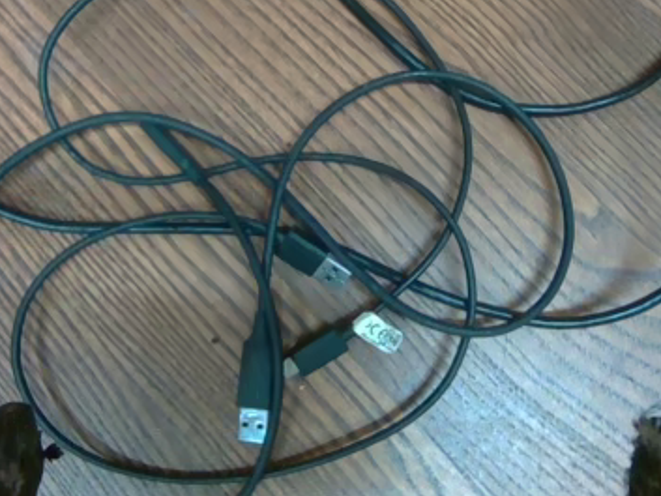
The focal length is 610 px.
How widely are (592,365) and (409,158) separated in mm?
116

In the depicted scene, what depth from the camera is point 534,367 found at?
0.250 m

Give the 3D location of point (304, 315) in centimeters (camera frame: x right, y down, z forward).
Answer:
(-1.0, 2.7, 24.8)

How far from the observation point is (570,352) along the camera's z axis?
0.251 m

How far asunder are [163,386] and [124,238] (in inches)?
2.43

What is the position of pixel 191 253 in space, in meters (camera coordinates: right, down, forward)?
(-0.056, 0.002, 0.250)

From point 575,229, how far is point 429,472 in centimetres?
11.9

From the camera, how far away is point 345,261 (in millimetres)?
241

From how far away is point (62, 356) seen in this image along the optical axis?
0.243 metres

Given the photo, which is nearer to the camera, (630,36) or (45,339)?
(45,339)

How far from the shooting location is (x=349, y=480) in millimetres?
241

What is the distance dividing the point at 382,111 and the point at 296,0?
64mm

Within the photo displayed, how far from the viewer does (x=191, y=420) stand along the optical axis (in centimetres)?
24.1

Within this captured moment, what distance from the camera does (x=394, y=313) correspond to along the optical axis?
25.0cm

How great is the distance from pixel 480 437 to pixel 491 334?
0.137 ft

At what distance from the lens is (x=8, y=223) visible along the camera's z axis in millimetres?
249

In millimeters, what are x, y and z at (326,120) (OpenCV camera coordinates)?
(-1, -54, 258)

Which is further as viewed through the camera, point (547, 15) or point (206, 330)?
point (547, 15)

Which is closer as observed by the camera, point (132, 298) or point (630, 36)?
point (132, 298)

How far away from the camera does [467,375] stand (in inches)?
9.78

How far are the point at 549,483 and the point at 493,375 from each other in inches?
1.88
